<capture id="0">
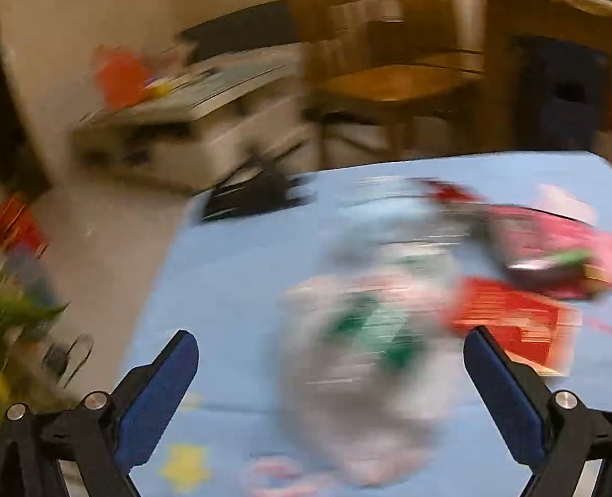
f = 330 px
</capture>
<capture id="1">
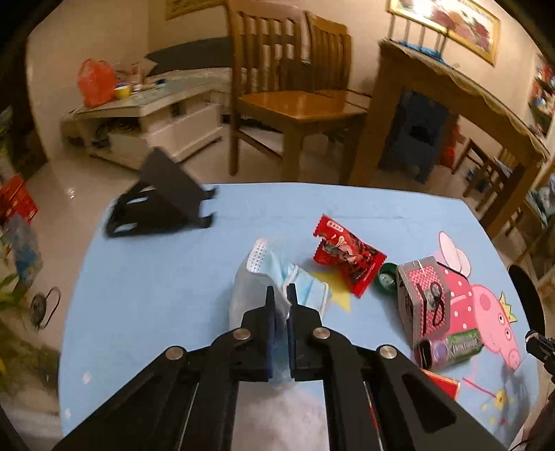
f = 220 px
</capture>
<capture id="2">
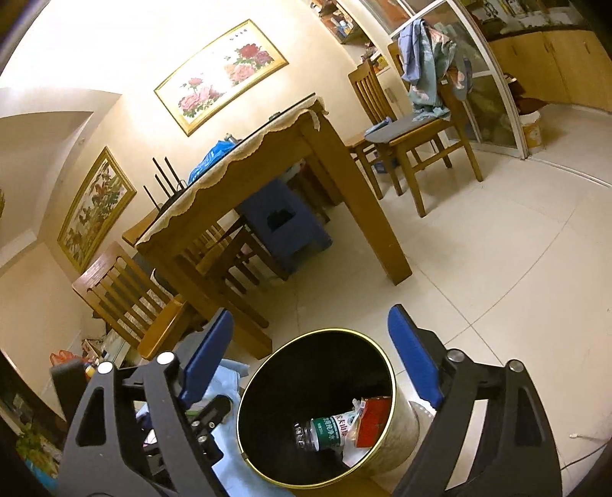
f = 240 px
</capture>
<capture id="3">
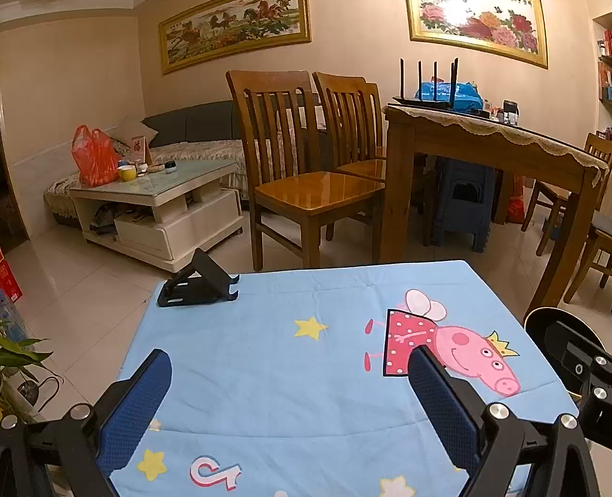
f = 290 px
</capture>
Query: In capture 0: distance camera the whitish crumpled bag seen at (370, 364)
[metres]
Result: ~0.187 meters
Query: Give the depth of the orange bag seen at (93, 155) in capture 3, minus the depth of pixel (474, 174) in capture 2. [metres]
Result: 0.415 meters
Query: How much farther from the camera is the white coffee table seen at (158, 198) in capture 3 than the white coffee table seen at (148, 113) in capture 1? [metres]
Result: 0.388 meters
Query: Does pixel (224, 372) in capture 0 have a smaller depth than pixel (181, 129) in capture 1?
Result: yes
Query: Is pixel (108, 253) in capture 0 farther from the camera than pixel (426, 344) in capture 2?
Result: yes
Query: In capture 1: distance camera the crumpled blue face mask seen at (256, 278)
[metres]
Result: ~0.113 meters
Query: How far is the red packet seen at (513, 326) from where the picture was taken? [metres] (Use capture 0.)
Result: ~0.204 meters
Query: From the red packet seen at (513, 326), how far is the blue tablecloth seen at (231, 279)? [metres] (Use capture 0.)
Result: ~0.261 meters
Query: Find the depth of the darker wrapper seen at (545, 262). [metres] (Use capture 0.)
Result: ~0.225 meters
